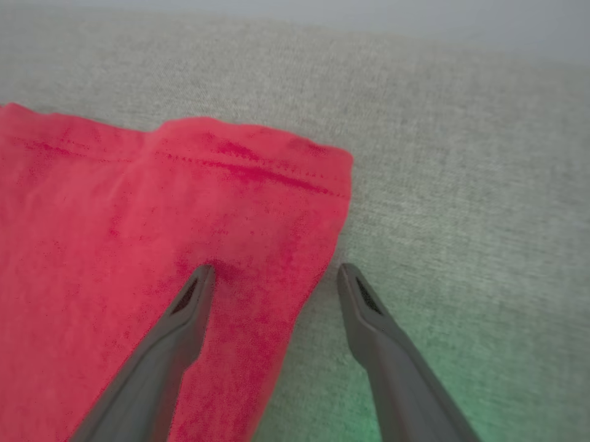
what is distance of the spot at pixel (464, 168) to the camera
Use centimetres. 14.4 centimeters
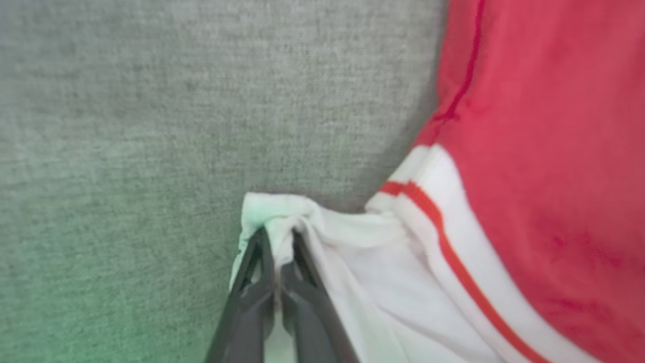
what is distance of the spot at pixel (206, 299) to the camera
Use centimetres. 8.6 centimeters
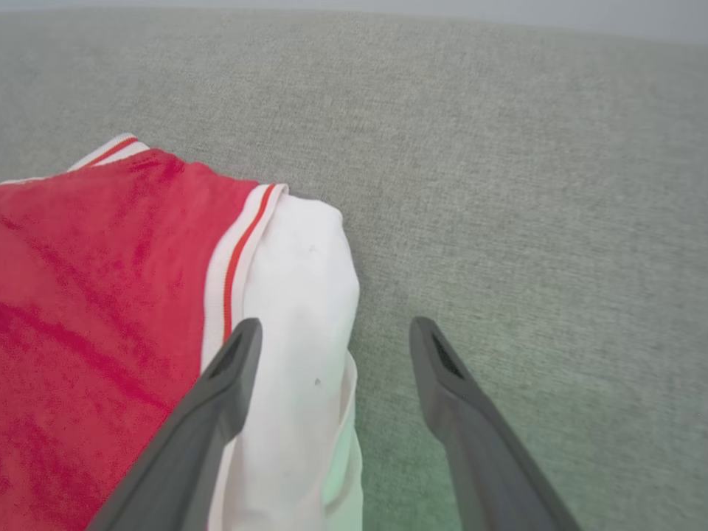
what is distance of the spot at pixel (186, 465) to the camera
Use centimetres. 6.2 centimeters
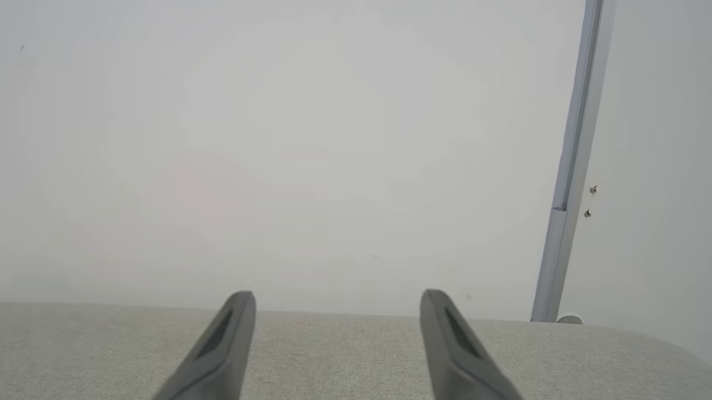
what is distance of the spot at pixel (18, 102) to the camera
Use centimetres. 58.3 centimeters
